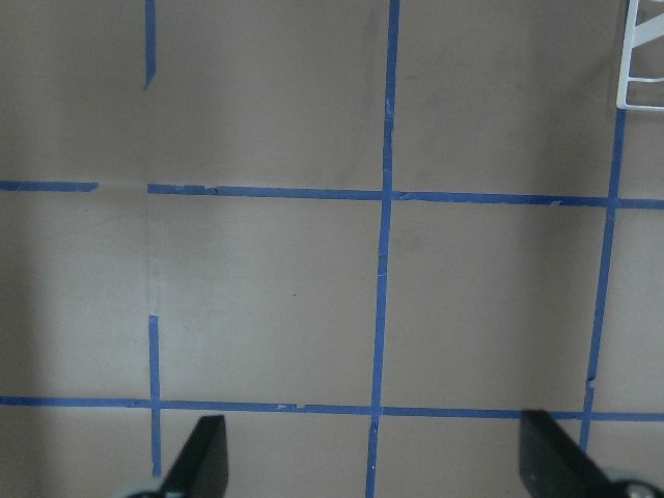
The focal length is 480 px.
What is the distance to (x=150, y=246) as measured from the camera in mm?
514

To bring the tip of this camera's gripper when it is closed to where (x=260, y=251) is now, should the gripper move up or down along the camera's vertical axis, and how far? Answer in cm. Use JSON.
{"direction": "up", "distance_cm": 5.5}

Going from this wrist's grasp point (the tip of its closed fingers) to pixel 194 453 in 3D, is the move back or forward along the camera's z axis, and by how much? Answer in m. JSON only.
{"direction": "back", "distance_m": 0.039}

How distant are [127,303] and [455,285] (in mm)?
356

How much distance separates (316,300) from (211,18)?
1.008ft

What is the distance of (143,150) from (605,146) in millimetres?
478

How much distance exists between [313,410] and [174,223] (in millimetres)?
255

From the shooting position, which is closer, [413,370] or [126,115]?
[126,115]

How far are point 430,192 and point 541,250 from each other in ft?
0.44

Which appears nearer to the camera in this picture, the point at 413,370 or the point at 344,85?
the point at 344,85

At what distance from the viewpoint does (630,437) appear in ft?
1.79

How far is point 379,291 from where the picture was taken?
52.1 cm

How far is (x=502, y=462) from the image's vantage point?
54.9 centimetres

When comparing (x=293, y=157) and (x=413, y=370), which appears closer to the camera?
(x=293, y=157)

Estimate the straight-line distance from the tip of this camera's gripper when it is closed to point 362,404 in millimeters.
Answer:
397

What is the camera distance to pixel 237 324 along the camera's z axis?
0.53m

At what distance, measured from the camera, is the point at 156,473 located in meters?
0.55

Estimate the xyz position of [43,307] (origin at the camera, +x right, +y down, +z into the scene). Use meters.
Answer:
(-0.316, 0.064, 0.523)

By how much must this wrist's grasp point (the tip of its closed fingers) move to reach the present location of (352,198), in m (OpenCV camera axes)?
(0.007, -0.111, 0.347)

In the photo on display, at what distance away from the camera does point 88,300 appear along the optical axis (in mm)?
522

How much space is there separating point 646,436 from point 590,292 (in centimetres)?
18.6

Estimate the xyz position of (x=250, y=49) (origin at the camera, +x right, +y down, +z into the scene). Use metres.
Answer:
(-0.084, -0.201, 0.485)

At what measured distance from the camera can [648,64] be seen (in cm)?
48.7

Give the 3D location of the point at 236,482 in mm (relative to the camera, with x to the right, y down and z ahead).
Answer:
(-112, 268, 553)

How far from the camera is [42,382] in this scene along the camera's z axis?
535 millimetres
